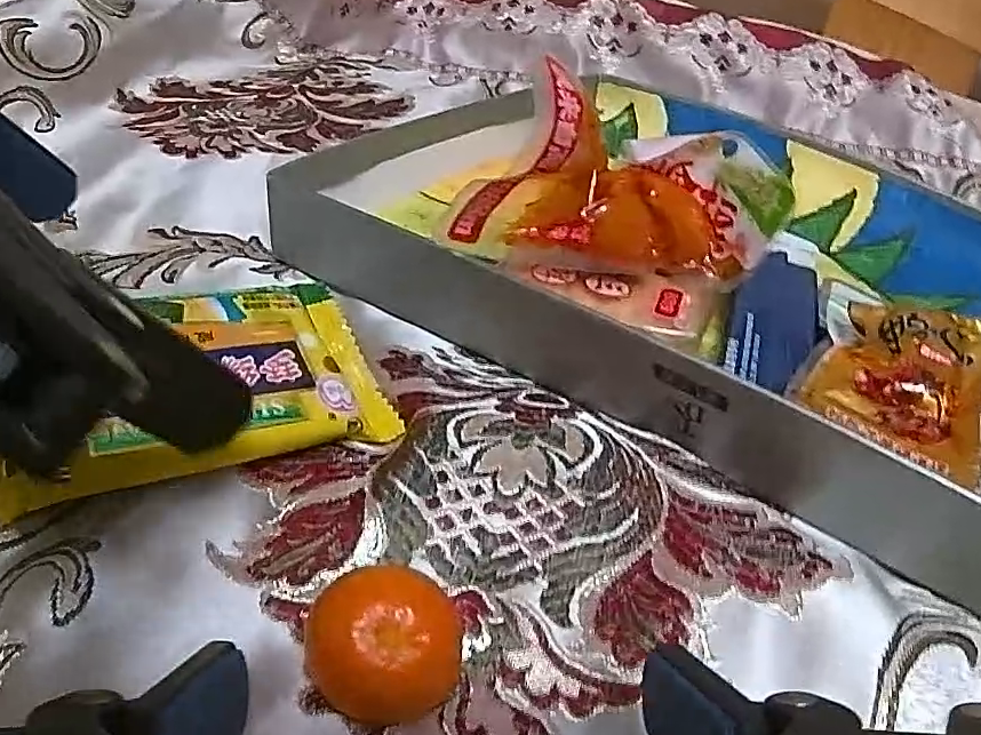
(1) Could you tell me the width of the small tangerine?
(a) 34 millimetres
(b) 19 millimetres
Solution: (a) 34 millimetres
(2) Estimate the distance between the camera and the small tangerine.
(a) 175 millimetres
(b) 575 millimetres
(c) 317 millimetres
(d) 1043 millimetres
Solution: (a) 175 millimetres
